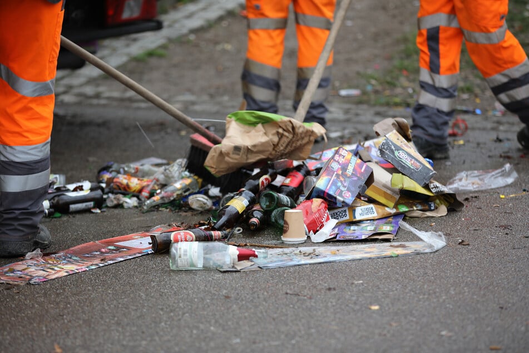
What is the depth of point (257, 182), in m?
6.281
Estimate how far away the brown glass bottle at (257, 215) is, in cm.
575.8
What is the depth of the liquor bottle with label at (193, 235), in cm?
528.1
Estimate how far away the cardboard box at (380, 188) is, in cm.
604.3
